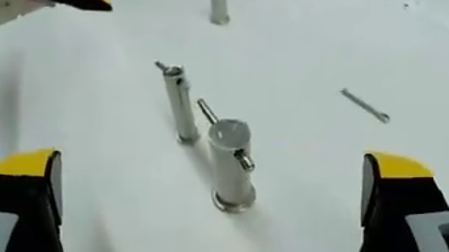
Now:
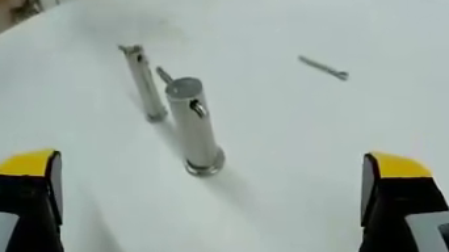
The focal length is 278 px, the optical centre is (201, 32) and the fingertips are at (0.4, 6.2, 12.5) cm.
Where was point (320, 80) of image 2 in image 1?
[360, 120]
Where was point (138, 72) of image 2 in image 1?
[175, 93]
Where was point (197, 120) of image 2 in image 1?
[240, 169]
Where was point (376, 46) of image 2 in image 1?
[417, 87]
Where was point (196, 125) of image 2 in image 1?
[235, 168]
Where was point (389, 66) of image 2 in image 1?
[428, 111]
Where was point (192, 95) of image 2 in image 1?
[238, 143]
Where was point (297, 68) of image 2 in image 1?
[337, 104]
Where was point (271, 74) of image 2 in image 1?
[311, 106]
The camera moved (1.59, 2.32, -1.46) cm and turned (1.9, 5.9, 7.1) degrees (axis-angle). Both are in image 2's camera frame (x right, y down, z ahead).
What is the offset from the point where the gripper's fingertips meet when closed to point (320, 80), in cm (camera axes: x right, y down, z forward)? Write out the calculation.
In image 1: (360, 120)
Lens distortion: too large to triangulate
Depth by eye: about 21.4 cm
Right of the camera: about 10.0 cm
Down from the camera: about 4.1 cm
Offset = (right, down, depth) - fingertips = (10.0, 4.1, 21.4) - (0.4, 6.2, 12.5) = (9.6, -2.1, 8.9) cm
Is that point where the fingertips would close? no
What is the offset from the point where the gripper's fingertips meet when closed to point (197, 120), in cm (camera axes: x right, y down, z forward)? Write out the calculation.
In image 1: (240, 169)
Lens distortion: too large to triangulate
Depth by eye: about 13.7 cm
Right of the camera: about -0.2 cm
Down from the camera: about 4.5 cm
Offset = (right, down, depth) - fingertips = (-0.2, 4.5, 13.7) - (0.4, 6.2, 12.5) = (-0.6, -1.7, 1.2) cm
Is that point where the fingertips would close? maybe
